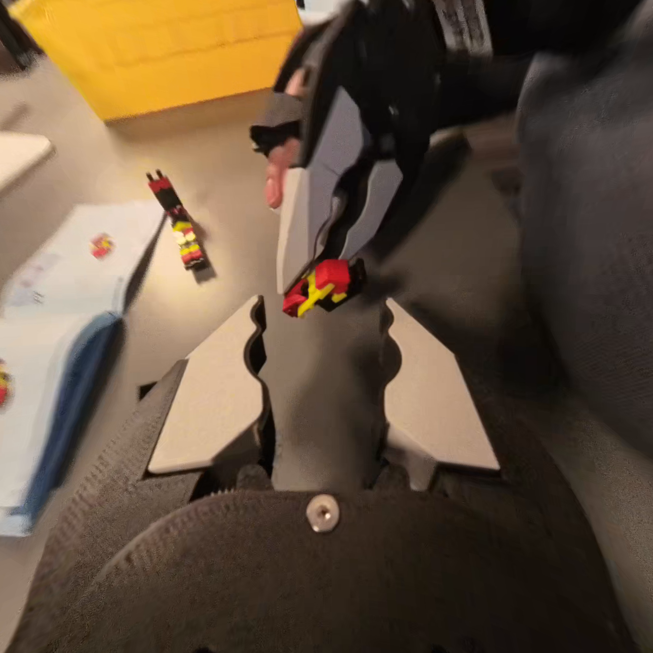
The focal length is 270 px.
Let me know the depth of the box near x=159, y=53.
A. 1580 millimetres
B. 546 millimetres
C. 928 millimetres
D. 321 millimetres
D
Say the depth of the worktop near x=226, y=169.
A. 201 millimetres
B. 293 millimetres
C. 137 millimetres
B
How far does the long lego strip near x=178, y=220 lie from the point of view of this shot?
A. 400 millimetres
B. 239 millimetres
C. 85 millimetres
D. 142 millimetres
B
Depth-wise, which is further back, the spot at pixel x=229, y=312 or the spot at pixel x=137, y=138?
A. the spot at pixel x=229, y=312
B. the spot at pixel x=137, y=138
B
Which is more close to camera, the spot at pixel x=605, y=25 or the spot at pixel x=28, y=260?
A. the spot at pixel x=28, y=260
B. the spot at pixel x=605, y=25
B
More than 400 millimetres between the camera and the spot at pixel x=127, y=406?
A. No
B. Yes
A
